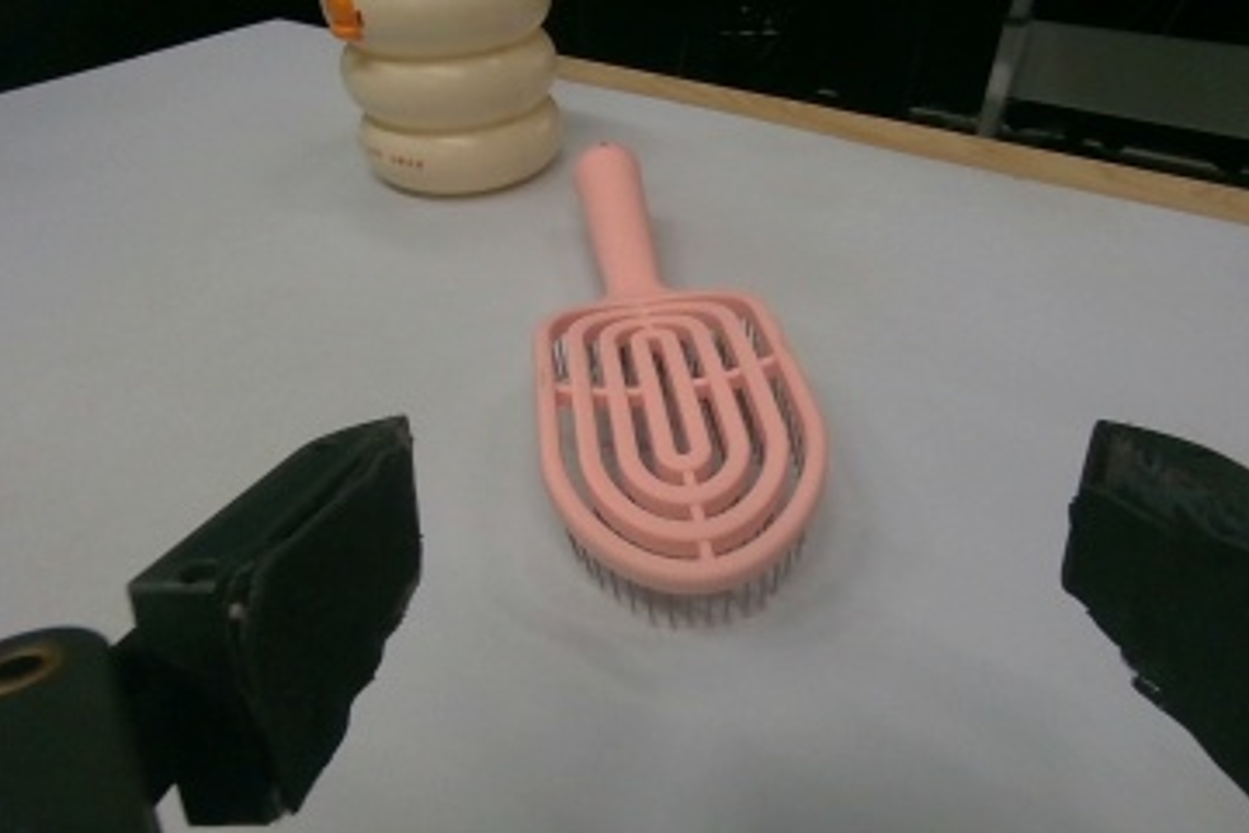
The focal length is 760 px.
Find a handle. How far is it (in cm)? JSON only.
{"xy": [608, 175], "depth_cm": 31.1}
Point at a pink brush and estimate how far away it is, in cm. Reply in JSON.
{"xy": [678, 414], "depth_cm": 20.7}
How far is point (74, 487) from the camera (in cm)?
22.8
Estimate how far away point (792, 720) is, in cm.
17.2
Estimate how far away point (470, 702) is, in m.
0.18
